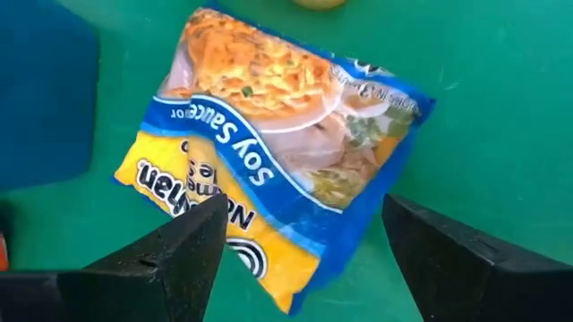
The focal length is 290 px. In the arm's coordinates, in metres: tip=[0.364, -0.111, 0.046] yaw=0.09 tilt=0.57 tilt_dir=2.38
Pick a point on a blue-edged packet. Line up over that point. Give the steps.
Blue-edged packet: at (268, 153)
Where the gripper would land: (323, 206)
Gap right in the picture ≈ -0.020 m
Gap up in the picture ≈ 0.022 m
Picture right, in the arm's axes = (cos(yaw), sin(yaw)) = (cos(0.09), sin(0.09)) = (0.996, 0.090)
Picture up, in the arm's axes = (-sin(yaw), cos(yaw)) = (-0.090, 0.996)
Move = gap right × picture right + gap up × picture up = -0.020 × (0.996, 0.090) + 0.022 × (-0.090, 0.996) = (-0.022, 0.020) m
New position = tip + move = (0.364, -0.111) + (-0.022, 0.020) = (0.342, -0.091) m
Distance to move = √((-0.022)² + 0.020²) = 0.030 m
Lined up to begin with (within 0.02 m)? 0.030 ≥ 0.02, so no
